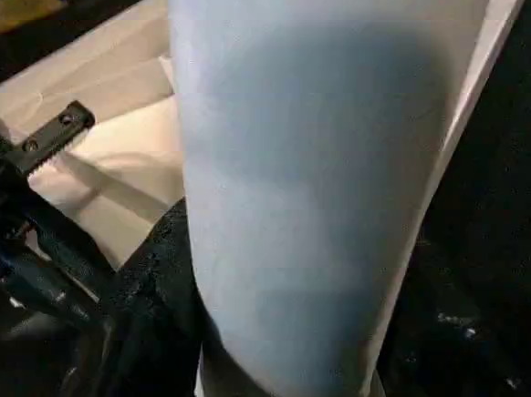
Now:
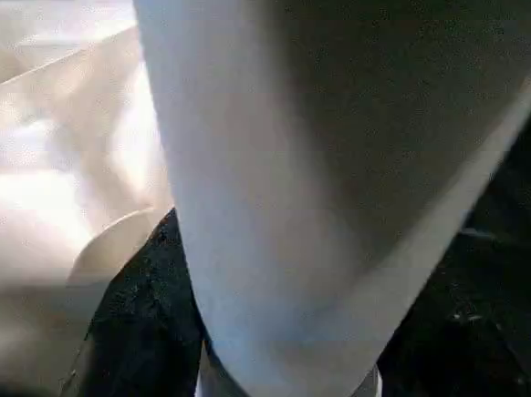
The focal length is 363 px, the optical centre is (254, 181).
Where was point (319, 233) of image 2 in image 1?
out of view
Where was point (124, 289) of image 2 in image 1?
on the gripper
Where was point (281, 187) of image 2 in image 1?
out of view
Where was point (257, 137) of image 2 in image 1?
out of view
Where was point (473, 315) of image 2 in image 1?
on the gripper
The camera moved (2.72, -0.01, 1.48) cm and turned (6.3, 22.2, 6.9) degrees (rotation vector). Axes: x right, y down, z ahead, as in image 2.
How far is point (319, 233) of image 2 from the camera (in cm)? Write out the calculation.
Match in image 1: out of view, so can't triangulate
Depth ~ 5.2 cm
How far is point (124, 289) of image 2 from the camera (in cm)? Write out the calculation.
Match in image 1: it moves with the camera, so can't triangulate
Depth ~ 6.7 cm
